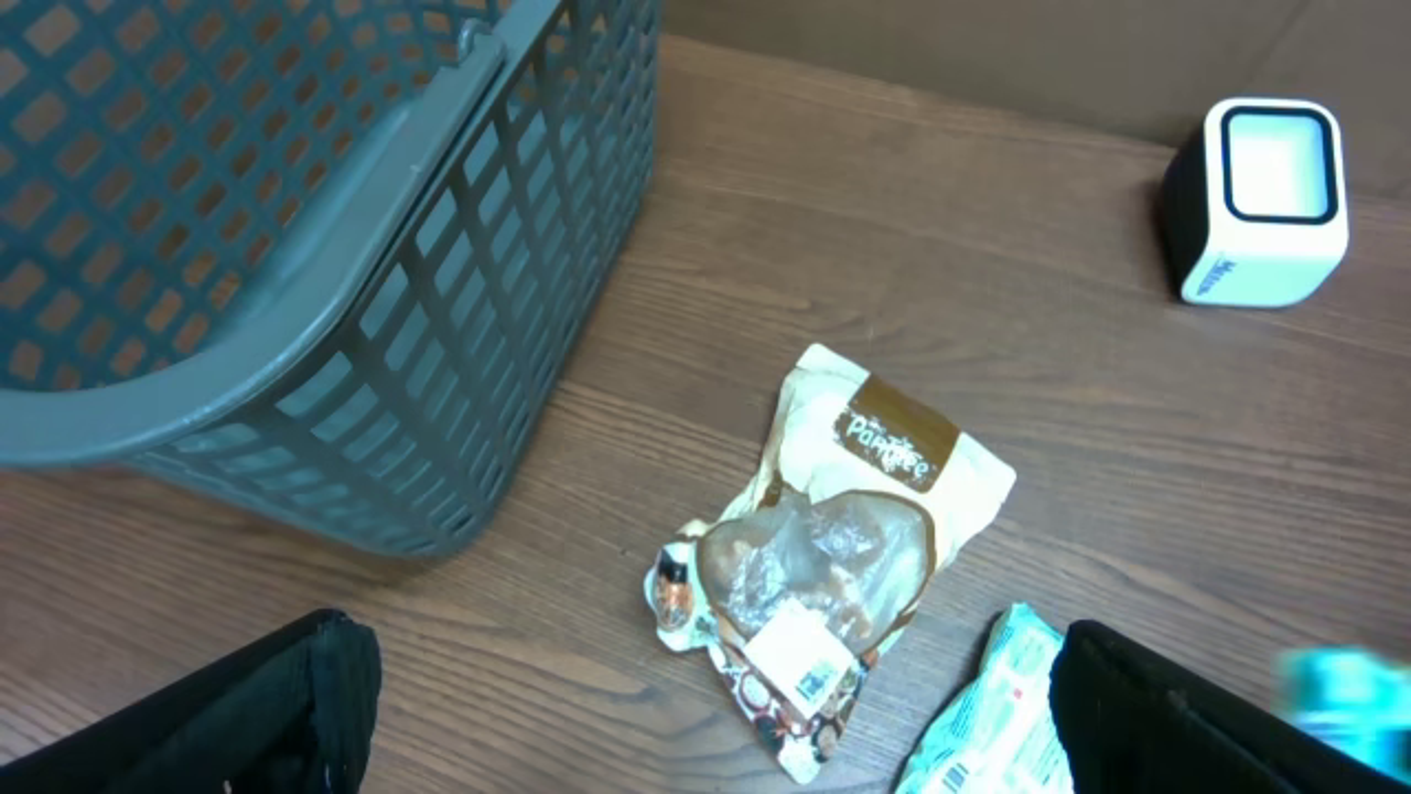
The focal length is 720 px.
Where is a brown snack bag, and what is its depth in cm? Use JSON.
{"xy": [785, 585], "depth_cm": 39.0}
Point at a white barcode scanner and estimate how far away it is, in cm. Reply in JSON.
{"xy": [1251, 186], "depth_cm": 47.8}
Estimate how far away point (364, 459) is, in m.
0.272
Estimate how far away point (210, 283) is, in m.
0.467
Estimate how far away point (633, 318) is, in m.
0.519
